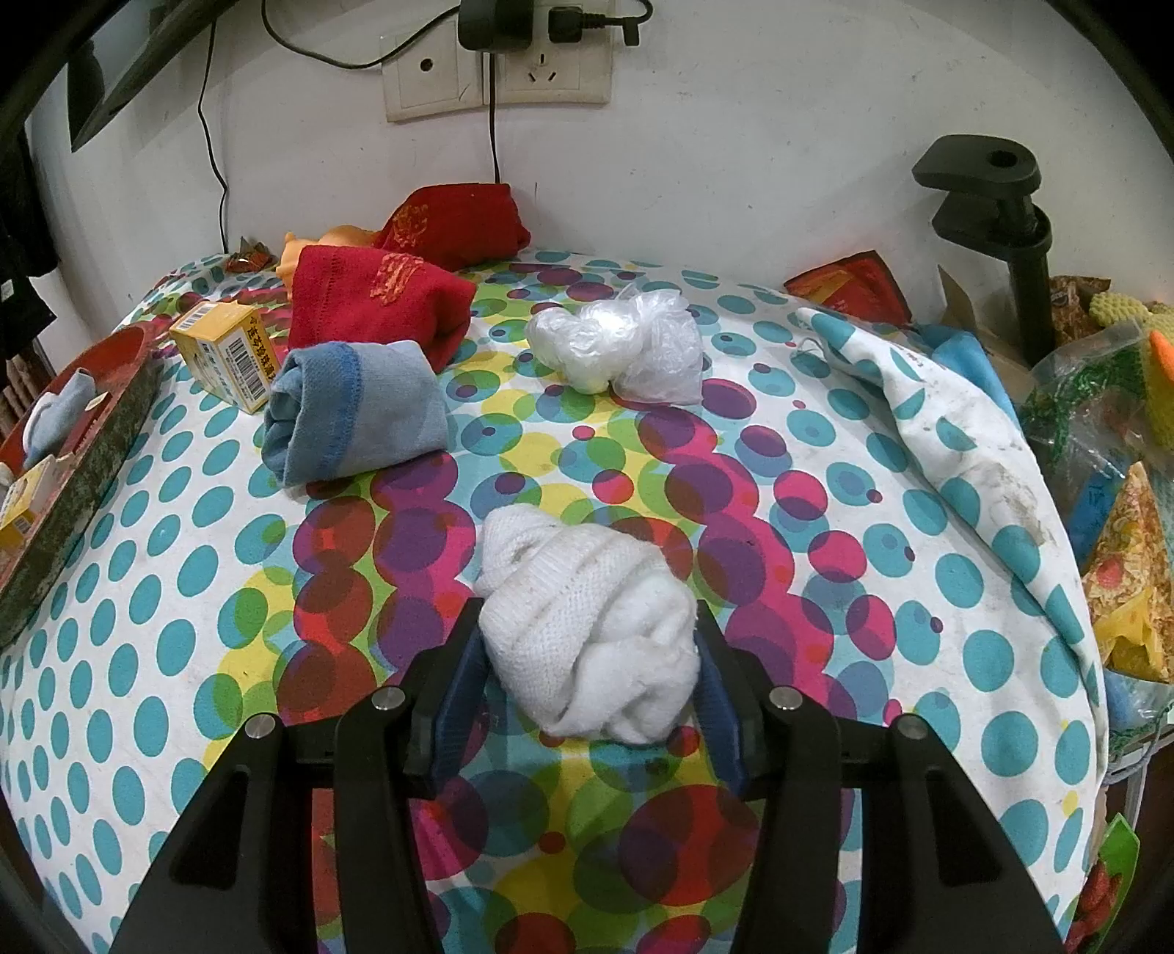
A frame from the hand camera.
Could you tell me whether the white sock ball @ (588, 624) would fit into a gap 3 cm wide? no
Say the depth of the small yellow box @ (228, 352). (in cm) 16.4
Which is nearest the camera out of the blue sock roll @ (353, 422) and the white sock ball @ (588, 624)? white sock ball
